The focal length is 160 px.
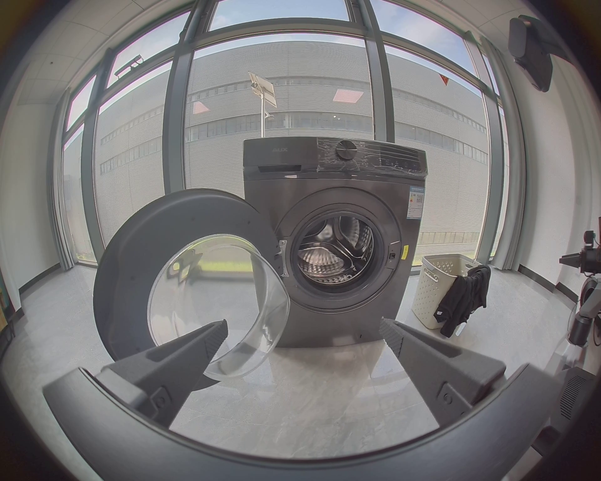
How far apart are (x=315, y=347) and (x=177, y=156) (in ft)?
4.920

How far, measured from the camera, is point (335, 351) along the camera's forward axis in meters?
0.657

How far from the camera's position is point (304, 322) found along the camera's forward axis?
61.2 centimetres

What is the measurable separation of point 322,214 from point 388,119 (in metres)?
0.919

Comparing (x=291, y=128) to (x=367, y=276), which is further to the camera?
(x=291, y=128)

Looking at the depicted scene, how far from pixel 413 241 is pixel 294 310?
1.680ft

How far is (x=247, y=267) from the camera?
0.339m

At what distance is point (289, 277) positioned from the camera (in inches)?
21.86

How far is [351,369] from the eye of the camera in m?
0.559

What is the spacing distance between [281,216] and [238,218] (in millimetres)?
177

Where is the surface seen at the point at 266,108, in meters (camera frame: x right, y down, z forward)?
(-0.228, -0.897, 0.901)

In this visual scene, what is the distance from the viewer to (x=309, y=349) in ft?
2.202

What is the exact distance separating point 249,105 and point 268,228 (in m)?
1.070

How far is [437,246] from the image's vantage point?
1.245 m

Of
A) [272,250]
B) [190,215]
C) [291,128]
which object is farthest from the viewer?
[291,128]

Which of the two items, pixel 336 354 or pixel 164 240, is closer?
pixel 164 240

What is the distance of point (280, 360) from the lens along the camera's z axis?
621 millimetres

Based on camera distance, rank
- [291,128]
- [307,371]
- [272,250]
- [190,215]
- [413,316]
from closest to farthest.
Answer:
[190,215] → [272,250] → [307,371] → [413,316] → [291,128]

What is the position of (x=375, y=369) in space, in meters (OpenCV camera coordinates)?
(0.321, 0.551, 0.542)

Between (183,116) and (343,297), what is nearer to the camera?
(343,297)

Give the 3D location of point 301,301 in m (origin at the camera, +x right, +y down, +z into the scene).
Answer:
(0.004, 0.225, 0.583)

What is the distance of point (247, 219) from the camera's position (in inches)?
13.72

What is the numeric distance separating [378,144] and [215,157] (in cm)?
108.1
